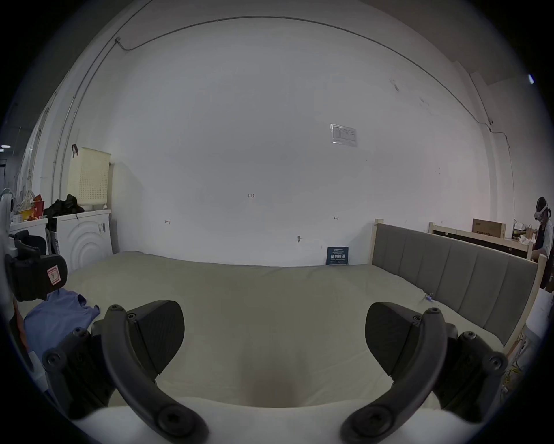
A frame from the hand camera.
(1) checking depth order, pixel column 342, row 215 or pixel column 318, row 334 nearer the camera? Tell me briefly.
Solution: Pixel column 318, row 334 is nearer.
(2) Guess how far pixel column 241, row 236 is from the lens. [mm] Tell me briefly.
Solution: I'd say 1100 mm.
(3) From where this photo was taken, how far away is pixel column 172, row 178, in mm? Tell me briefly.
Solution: About 1027 mm.
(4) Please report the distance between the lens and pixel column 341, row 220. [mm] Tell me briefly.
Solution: Its depth is about 1142 mm.
